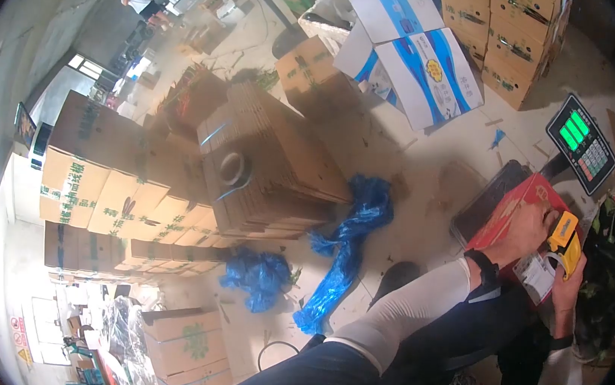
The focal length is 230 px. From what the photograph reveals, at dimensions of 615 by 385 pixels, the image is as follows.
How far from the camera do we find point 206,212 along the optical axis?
700mm

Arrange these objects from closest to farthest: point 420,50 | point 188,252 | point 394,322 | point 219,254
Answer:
point 394,322 → point 420,50 → point 188,252 → point 219,254

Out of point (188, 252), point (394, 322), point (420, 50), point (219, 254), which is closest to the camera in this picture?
point (394, 322)

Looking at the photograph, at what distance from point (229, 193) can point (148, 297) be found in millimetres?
1538

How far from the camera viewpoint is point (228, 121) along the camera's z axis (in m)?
0.740

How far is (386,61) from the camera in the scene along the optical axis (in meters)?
0.705

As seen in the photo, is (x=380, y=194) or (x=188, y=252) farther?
(x=188, y=252)

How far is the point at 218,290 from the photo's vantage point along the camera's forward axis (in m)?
1.109

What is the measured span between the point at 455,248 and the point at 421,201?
21.0 centimetres

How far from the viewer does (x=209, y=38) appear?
1.837 metres

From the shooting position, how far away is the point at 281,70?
34.58 inches

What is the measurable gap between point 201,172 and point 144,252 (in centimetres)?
39.7

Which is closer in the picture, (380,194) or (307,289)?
(380,194)

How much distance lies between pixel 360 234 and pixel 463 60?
0.802 metres

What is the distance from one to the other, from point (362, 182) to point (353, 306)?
473 millimetres

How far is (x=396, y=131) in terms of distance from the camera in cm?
83.3

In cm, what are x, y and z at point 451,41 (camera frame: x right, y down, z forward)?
(57.5, -59.2, 63.9)

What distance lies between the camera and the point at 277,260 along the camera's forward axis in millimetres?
908

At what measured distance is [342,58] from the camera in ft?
2.326

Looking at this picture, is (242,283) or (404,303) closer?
(404,303)

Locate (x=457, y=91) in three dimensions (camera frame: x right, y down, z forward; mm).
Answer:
(581, -385, 695)

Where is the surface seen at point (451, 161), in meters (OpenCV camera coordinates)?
(0.522, -0.111, 0.721)

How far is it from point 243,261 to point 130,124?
0.732m
